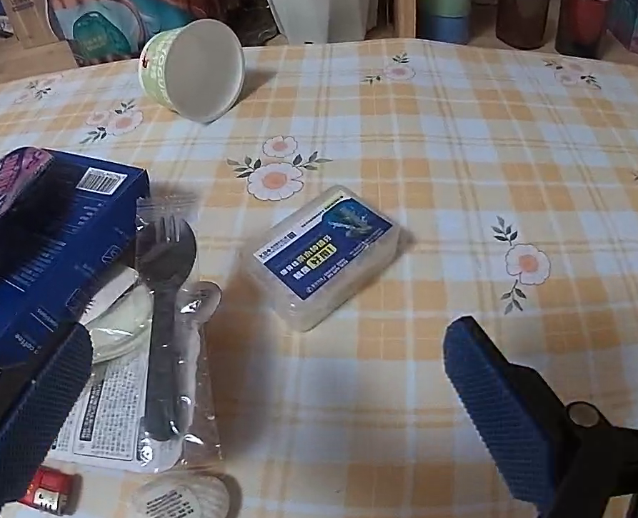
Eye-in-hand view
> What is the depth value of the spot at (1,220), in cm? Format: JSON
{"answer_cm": 19.5}
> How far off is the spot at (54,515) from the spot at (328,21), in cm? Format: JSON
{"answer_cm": 50.7}
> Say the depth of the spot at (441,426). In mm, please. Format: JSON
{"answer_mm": 196}
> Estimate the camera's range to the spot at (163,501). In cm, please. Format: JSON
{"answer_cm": 16.5}
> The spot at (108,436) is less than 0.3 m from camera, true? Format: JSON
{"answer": true}
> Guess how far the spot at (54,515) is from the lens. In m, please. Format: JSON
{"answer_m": 0.166}
